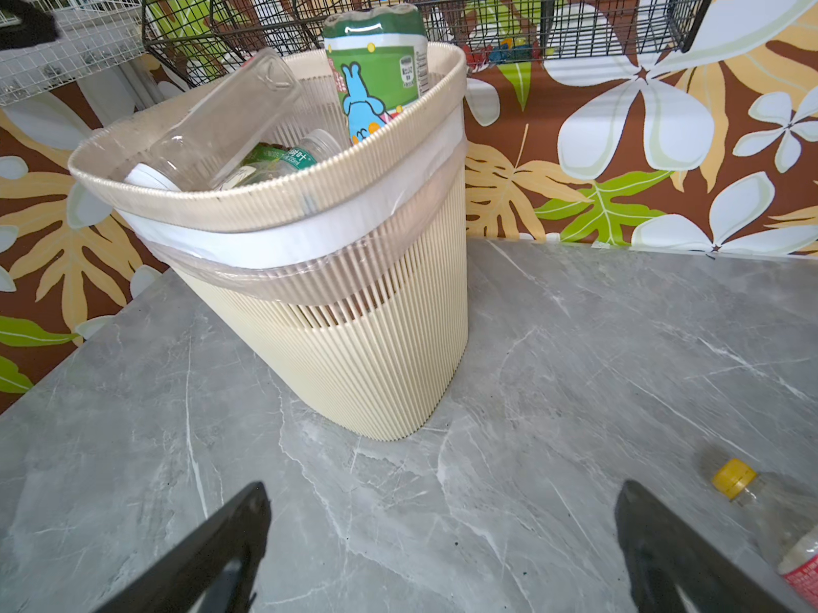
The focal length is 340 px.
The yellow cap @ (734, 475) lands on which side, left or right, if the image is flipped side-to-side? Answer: left
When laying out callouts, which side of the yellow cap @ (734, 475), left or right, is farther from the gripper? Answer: right
